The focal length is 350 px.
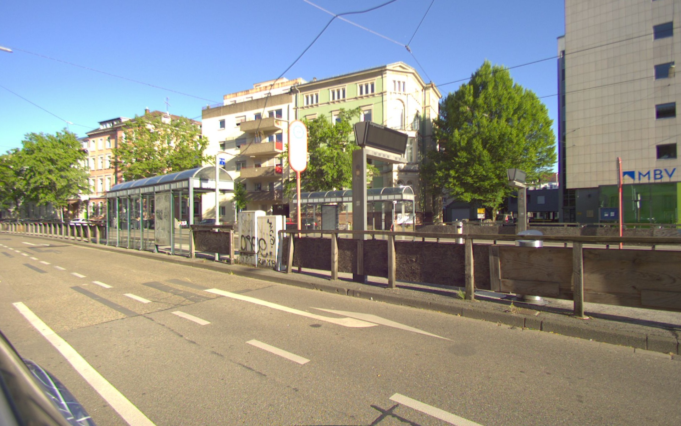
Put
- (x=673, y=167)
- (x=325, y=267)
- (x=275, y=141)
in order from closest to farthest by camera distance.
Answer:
(x=325, y=267) < (x=673, y=167) < (x=275, y=141)

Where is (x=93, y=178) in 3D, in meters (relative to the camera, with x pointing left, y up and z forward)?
(40.99, 5.55, 60.07)

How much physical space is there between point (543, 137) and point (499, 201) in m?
6.49

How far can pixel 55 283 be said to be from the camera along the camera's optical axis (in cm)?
809

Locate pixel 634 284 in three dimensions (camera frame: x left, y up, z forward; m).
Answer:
(-3.60, -0.84, 4.26)

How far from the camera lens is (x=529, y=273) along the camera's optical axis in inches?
197

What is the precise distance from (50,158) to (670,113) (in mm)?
75514

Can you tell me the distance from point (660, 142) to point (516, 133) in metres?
12.5

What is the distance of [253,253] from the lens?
9245 millimetres

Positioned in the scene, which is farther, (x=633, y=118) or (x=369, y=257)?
(x=633, y=118)

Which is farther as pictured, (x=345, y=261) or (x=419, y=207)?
(x=419, y=207)

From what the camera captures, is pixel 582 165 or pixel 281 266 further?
pixel 582 165

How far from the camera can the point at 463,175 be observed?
2925cm

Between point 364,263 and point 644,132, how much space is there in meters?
35.4

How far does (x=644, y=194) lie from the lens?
26.7 metres

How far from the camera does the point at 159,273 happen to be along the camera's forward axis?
933 cm

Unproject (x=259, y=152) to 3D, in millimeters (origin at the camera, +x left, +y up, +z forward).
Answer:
(8795, 6661, 41259)

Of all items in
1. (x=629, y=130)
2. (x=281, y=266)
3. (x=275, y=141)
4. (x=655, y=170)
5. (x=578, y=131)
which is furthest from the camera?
(x=275, y=141)

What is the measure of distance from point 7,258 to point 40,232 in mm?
16536

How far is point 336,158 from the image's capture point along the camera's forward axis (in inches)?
1211

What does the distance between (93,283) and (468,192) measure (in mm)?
28357

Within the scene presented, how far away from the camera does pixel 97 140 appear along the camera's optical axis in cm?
5979

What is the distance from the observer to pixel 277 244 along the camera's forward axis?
28.6 feet
